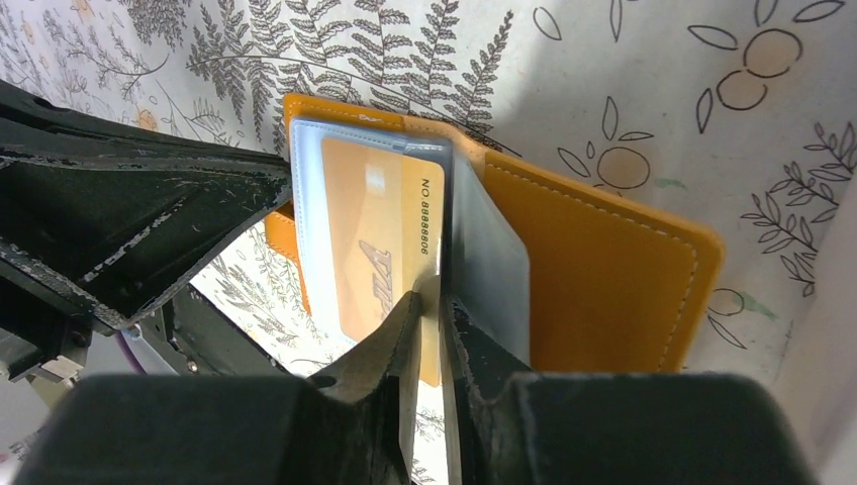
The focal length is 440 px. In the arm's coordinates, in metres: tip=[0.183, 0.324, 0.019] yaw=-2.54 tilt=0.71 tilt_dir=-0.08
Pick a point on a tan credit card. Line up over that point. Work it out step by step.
Tan credit card: at (382, 184)
Going straight down, the gripper lands at: (430, 301)
Offset right in the picture ≈ -0.019 m
Offset up in the picture ≈ 0.038 m
Picture right, in the arm's axes = (cos(yaw), sin(yaw)) = (cos(-2.54), sin(-2.54)) = (-0.824, -0.566)
Picture up, in the arm's axes = (-sin(yaw), cos(yaw)) = (0.566, -0.824)
Move = offset right · picture right + offset up · picture up = -0.019 · (-0.824, -0.566) + 0.038 · (0.566, -0.824) = (0.037, -0.021) m
Target = tip + move = (0.183, 0.324) + (0.037, -0.021) = (0.220, 0.303) m
Distance to move = √(0.037² + (-0.021)²) = 0.043 m
Lined up before moving (within 0.02 m)? 0.043 ≥ 0.02, so no
